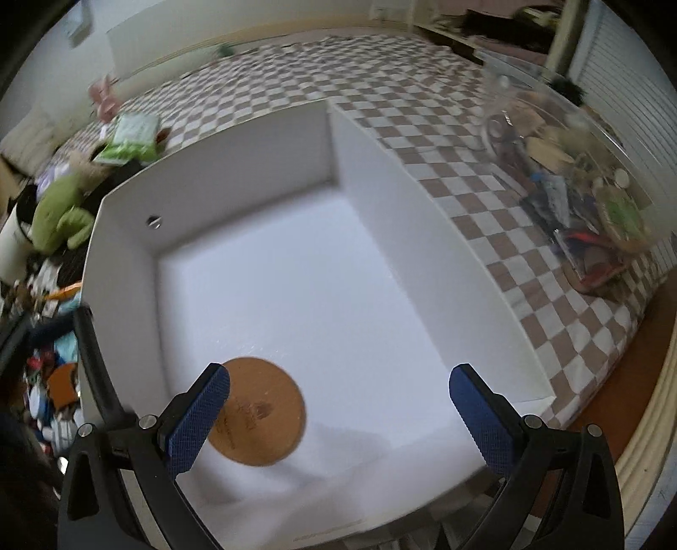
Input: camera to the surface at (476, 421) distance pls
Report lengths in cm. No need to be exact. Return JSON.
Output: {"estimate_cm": 8}
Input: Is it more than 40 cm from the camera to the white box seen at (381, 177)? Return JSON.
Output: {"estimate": false}
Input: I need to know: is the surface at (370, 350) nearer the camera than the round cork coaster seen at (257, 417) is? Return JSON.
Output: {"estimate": false}
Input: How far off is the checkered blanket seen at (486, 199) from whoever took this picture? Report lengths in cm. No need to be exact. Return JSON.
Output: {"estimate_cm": 32}
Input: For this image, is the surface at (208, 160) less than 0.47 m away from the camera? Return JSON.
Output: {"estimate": true}
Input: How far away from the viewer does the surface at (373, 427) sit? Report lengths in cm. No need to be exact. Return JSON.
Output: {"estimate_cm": 19}
